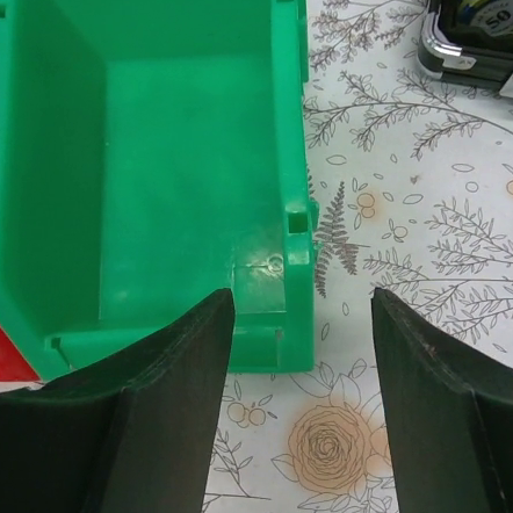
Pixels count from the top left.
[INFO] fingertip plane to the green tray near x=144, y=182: 98 mm
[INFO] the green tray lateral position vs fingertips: left: 85 mm
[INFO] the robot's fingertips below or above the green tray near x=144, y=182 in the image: below
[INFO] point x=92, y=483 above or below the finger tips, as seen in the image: below
